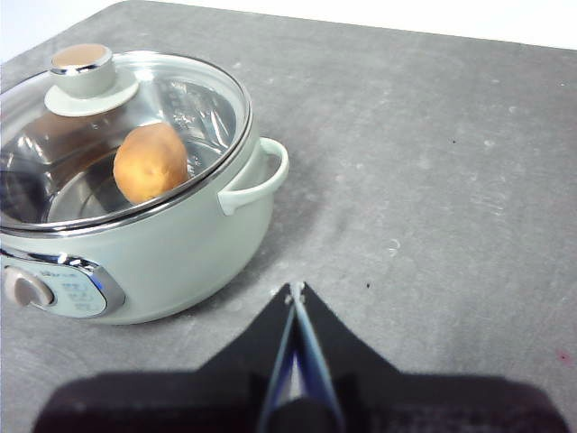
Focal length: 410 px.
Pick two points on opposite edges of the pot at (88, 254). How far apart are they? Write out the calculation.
Physical span: about 25.9 cm
Opposite edges: (141, 321), (145, 51)
Span in the image = sqrt((145 - 141)^2 + (321 - 51)^2) = 270 px
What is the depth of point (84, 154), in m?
0.41
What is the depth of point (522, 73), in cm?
58.7
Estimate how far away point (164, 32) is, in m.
0.79
